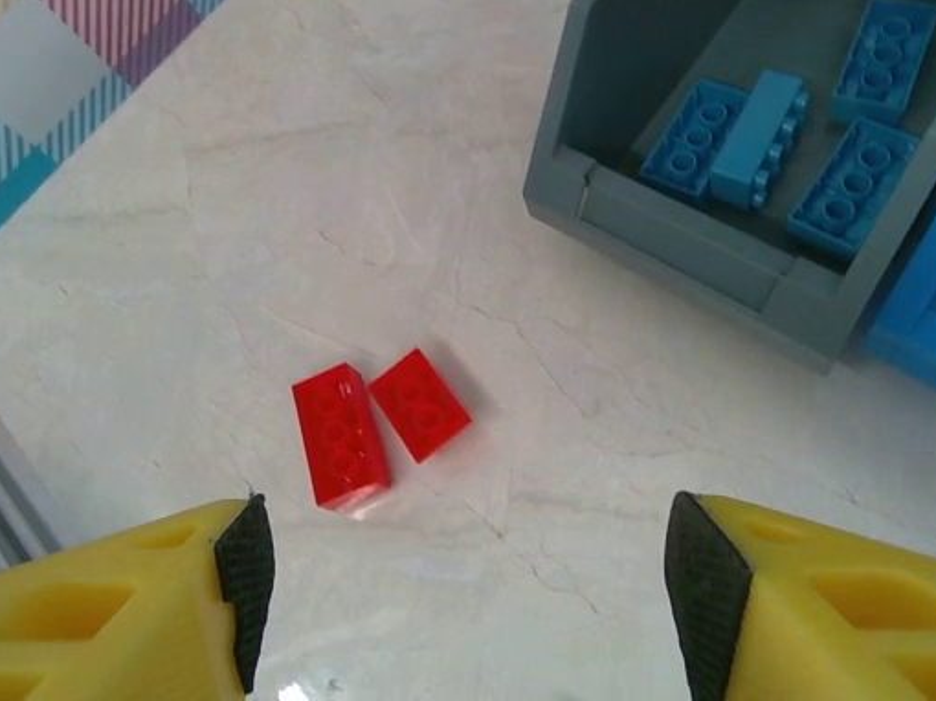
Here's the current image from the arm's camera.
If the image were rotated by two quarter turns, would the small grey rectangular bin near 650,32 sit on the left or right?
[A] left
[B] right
[A]
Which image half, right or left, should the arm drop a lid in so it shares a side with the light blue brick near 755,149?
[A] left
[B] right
[B]
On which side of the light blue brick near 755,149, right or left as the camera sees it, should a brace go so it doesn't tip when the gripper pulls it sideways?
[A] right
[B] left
[B]
